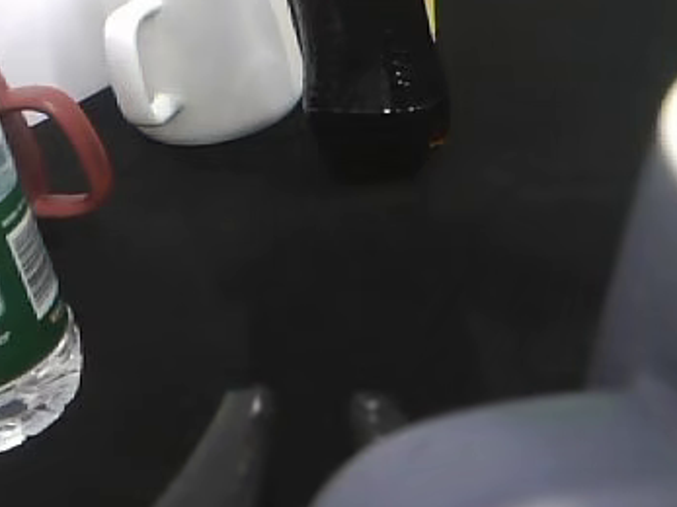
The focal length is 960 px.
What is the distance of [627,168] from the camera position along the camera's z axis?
0.359 meters

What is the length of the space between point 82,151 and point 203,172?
6.9cm

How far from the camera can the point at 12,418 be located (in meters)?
0.284

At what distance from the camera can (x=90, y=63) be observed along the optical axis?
0.525 meters

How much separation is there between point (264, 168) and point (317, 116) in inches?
1.54

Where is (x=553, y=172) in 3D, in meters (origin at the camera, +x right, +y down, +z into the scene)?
(0.081, -0.031, 0.367)

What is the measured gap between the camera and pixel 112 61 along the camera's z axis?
0.406 m

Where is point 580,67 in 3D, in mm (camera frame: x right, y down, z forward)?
(109, -84, 436)

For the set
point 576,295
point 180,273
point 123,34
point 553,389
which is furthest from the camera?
point 123,34

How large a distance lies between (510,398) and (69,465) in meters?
0.127

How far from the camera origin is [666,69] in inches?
16.53

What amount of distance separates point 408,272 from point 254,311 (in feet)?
0.177

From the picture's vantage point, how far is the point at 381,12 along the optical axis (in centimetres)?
35.0

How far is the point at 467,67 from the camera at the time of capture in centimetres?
45.7

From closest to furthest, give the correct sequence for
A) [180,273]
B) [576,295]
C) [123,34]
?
1. [576,295]
2. [180,273]
3. [123,34]

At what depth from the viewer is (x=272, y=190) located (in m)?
0.392

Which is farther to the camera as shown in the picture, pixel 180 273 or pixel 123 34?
pixel 123 34

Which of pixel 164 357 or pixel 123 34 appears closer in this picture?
pixel 164 357

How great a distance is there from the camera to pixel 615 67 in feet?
1.410

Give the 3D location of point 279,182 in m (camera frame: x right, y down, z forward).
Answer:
(-0.024, -0.030, 0.396)

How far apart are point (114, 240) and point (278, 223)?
0.221 ft

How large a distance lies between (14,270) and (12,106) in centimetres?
11.2

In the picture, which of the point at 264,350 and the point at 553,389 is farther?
the point at 264,350
